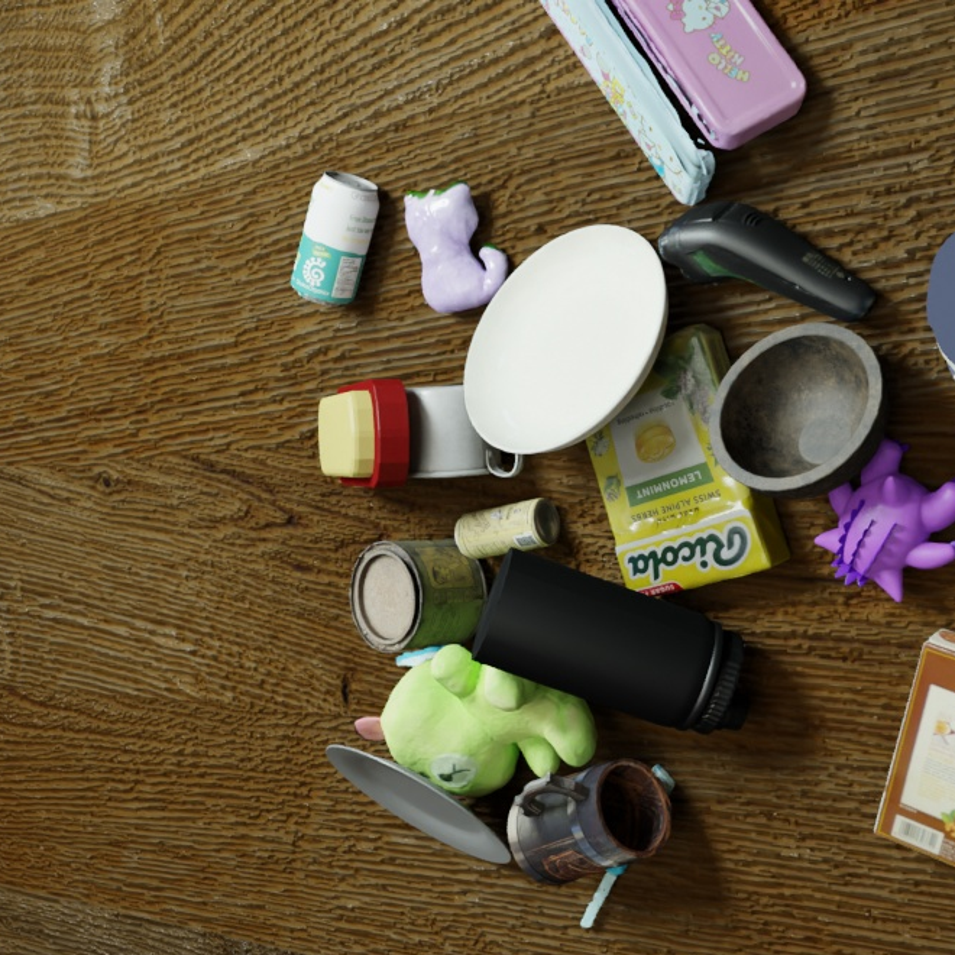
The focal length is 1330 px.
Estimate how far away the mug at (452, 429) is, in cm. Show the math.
Edge pixels: (410, 457), (522, 457)
Real size parallel to the image plane ≈ 8.8 cm
Apparent size = 522 − 410 = 112 px
Distance = focal length × real size / apparent size = 1330 × 8.8 / 112 = 104.5 cm
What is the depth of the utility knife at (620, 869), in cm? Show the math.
Edge pixels: (665, 767), (590, 928)
Real size parallel to the image plane ≈ 14.2 cm
Apparent size = √((665 − 590)² + (928 − 767)²) = 178 px
Distance = focal length × real size / apparent size = 1330 × 14.2 / 178 = 106.1 cm
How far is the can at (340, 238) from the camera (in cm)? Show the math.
Edge pixels: (351, 173), (319, 303)
Real size parallel to the image plane ≈ 11.0 cm
Apparent size = √((351 − 319)² + (303 − 173)²) = 134 px
Distance = focal length × real size / apparent size = 1330 × 11.0 / 134 = 109.2 cm
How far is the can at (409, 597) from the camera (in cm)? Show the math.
Edge pixels: (350, 595), (486, 595)
Real size parallel to the image plane ≈ 11.2 cm
Apparent size = 486 − 350 = 136 px
Distance = focal length × real size / apparent size = 1330 × 11.2 / 136 = 109.5 cm
